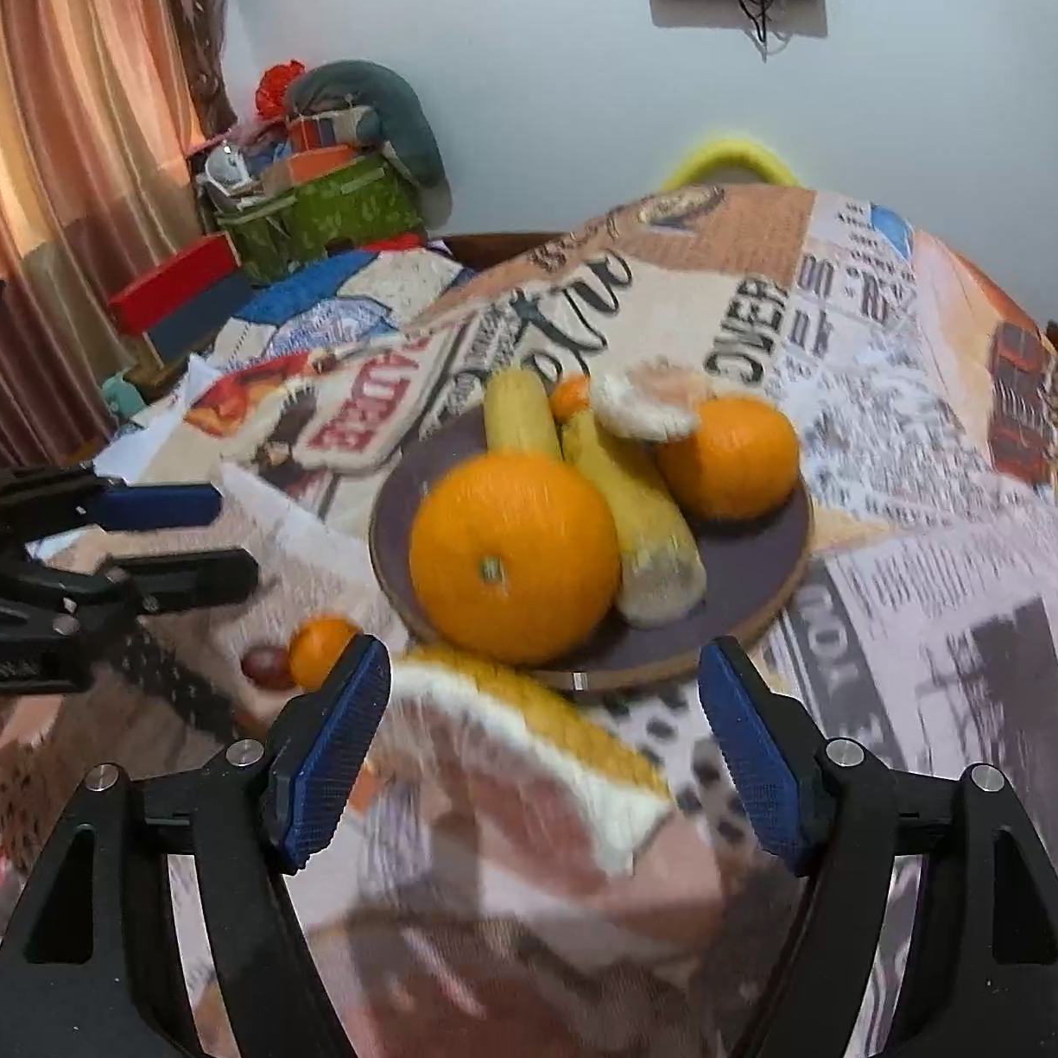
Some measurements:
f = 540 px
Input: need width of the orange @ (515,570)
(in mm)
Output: 63 mm
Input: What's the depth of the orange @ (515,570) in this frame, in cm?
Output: 14.5 cm
